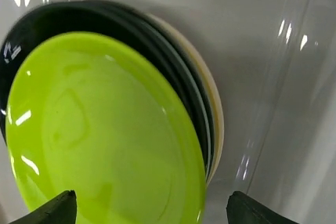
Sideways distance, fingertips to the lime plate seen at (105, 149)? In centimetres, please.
left by 2.8 cm
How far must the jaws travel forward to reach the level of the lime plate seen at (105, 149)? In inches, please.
1.6 in
